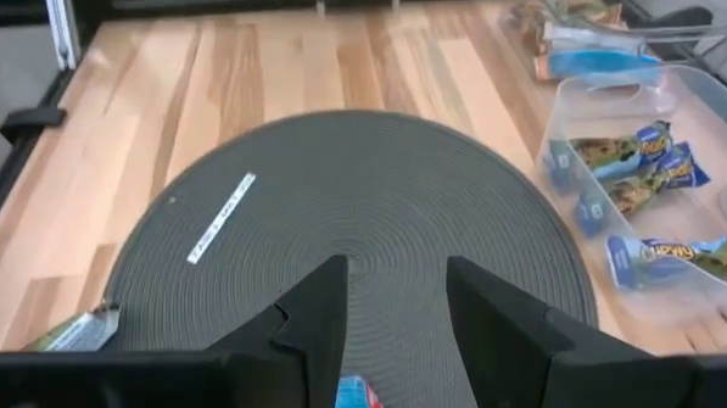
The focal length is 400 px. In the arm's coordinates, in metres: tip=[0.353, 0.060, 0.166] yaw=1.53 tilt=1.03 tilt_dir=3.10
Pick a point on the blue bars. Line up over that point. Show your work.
Blue bars: pixel (358, 400)
Where the gripper would land: (375, 401)
Offset right in the picture ~ -0.010 m
Offset up in the picture ~ 0.000 m
Picture right, in the arm's axes = (cos(yaw), sin(yaw)) = (cos(1.53), sin(1.53)) = (0.041, 0.999)
Picture up, in the arm's axes = (-sin(yaw), cos(yaw)) = (-0.999, 0.041)
Move = offset right * picture right + offset up * picture up = -0.010 * (0.041, 0.999) + 0.000 * (-0.999, 0.041) = (0.000, -0.010) m
New position = tip + move = (0.353, 0.060) + (0.000, -0.010) = (0.353, 0.050) m
Length of the move = sqrt(0.000**2 + (-0.010)**2) = 0.010 m
Lined up before the move (within 0.02 m)? 0.010 < 0.02, so yes
